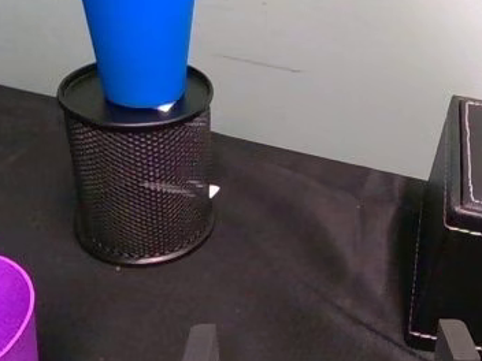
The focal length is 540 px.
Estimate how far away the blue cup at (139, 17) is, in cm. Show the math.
Physical size ≈ 5.1 cm
Edges: (86, 17), (192, 17)
Apparent size = 192 - 86 = 106 px
Depth = focal length × physical size / apparent size = 540 × 5.1 / 106 = 26.0 cm
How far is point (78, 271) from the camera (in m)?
0.314
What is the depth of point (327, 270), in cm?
33.2
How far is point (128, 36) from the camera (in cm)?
25.9
